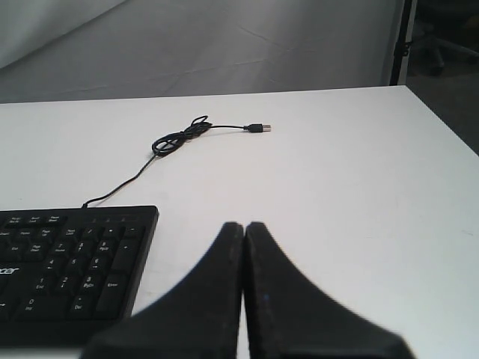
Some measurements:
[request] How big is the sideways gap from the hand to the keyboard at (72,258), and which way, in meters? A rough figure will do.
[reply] left 0.14 m
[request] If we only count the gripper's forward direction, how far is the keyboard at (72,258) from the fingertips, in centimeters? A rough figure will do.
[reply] 16 cm
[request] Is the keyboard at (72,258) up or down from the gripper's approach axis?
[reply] down
